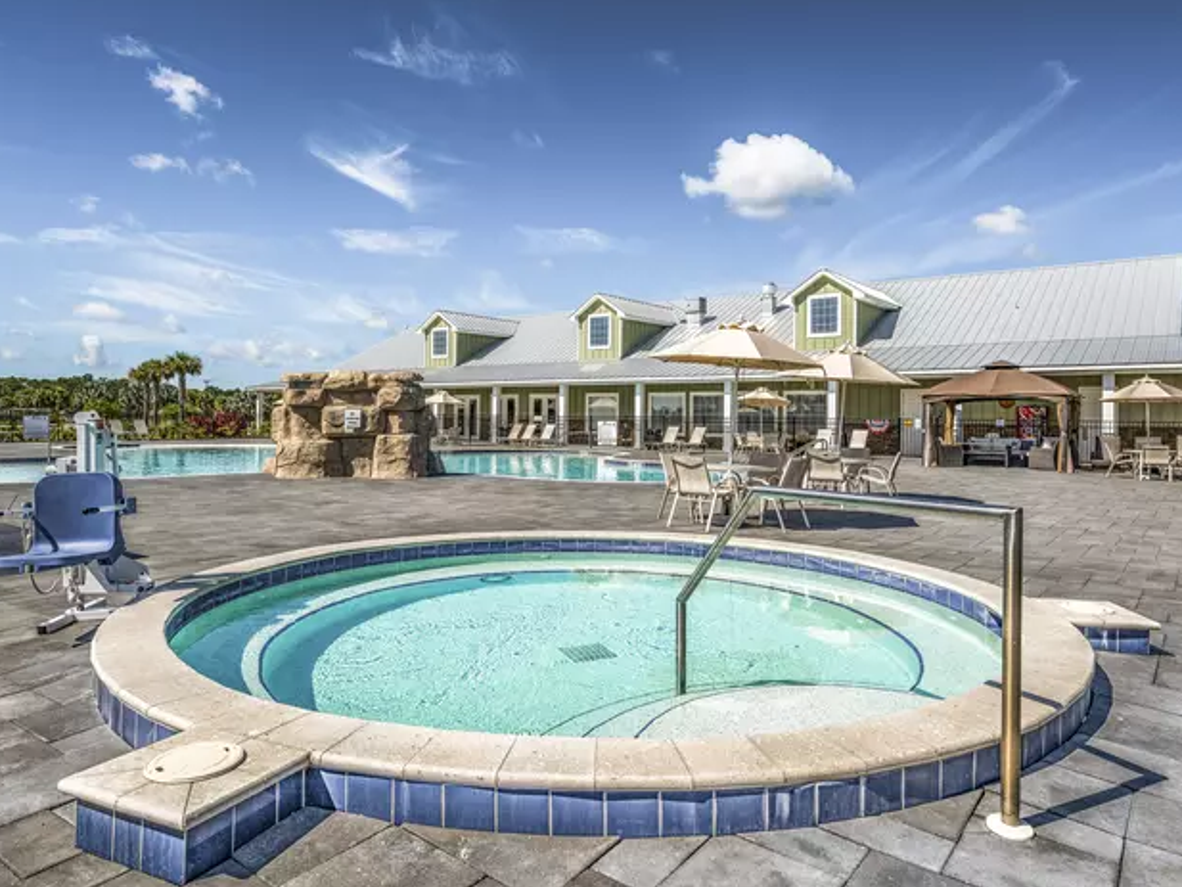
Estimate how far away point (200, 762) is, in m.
2.219
